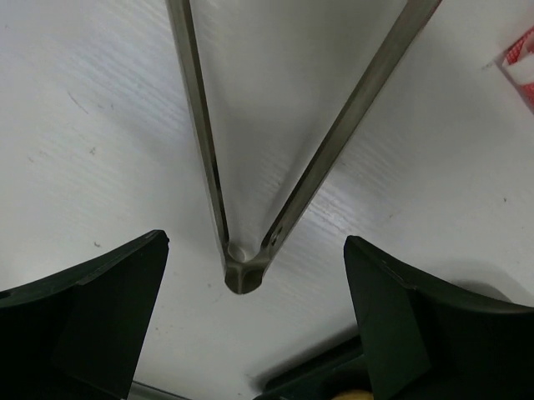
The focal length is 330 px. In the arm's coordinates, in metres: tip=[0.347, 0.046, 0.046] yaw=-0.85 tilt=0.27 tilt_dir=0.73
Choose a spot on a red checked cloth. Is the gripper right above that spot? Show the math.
Red checked cloth: at (518, 64)
Spot straight below the gripper: (256, 200)
Error right in the image ~ 0.100 m
Error up in the image ~ 0.073 m
Image right, in the arm's axes = (cos(yaw), sin(yaw)) = (cos(-0.85), sin(-0.85)) = (0.660, -0.751)
Image up, in the arm's axes = (-sin(yaw), cos(yaw)) = (0.751, 0.660)
Move = error right * image right + error up * image up = 0.100 * (0.660, -0.751) + 0.073 * (0.751, 0.660) = (0.121, -0.027) m
Goal = tip + move = (0.347, 0.046) + (0.121, -0.027) = (0.468, 0.019) m
Length of the move = sqrt(0.121**2 + (-0.027)**2) = 0.124 m
Lined up (within 0.02 m)? 0.124 >= 0.02, so no
